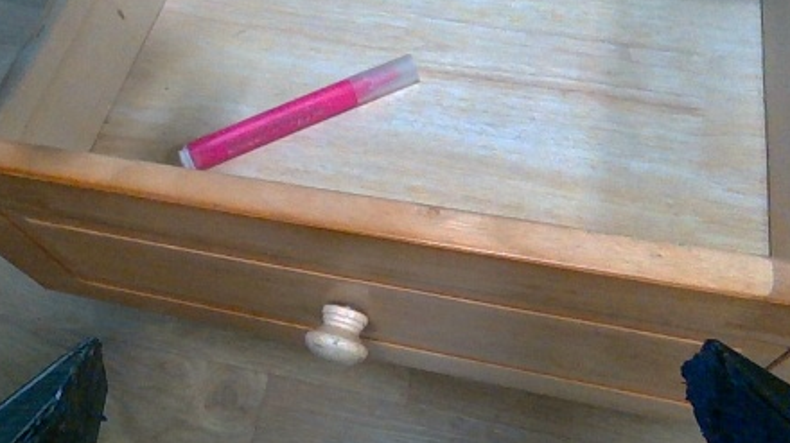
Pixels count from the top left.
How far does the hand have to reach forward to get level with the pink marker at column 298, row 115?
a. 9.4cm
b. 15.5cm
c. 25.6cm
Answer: c
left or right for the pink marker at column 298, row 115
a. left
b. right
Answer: a
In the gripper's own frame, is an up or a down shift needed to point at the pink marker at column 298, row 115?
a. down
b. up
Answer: a
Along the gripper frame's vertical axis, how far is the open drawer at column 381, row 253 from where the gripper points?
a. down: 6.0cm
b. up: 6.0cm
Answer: a
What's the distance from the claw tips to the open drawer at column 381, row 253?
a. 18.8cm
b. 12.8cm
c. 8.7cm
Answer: b
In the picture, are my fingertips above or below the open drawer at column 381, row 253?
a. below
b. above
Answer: a
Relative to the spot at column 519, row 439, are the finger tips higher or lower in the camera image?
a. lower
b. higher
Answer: b
